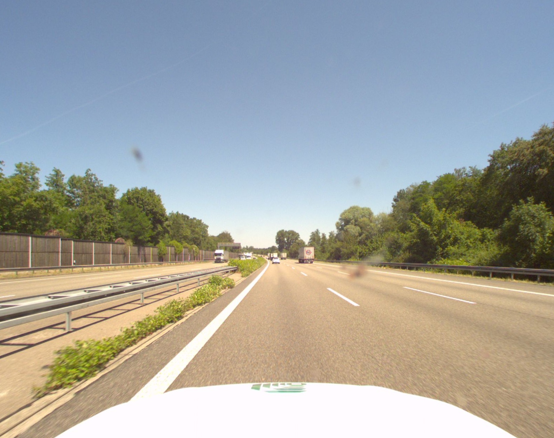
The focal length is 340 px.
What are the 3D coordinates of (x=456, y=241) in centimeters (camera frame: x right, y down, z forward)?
(1960, 255, 3725)

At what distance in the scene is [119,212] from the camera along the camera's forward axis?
63.6 meters

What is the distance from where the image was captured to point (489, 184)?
191 ft

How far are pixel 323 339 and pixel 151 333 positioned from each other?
11.6 ft

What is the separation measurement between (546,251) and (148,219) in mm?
63432

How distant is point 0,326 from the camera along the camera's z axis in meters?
4.80

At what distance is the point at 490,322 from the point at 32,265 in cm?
3814

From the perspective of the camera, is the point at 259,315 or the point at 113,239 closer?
the point at 259,315

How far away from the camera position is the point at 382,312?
8.91 m

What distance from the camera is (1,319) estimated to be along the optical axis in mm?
4898

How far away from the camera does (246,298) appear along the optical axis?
12.6 meters

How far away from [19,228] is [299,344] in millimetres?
42357

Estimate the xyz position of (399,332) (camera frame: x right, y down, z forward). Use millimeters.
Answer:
(2434, 2221, 6572)

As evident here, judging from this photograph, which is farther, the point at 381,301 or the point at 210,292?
the point at 210,292

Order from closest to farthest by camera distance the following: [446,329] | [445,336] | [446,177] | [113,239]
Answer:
[445,336], [446,329], [113,239], [446,177]

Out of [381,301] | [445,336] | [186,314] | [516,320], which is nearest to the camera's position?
[445,336]

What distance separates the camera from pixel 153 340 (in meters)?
6.23

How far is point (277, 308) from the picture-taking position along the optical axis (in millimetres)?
9903

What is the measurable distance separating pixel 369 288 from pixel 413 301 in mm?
4755

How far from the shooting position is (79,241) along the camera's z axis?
4204cm

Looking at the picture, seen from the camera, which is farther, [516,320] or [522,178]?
[522,178]

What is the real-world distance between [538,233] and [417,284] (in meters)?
10.1

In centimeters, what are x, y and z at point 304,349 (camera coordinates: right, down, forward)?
(45, 209, 534)
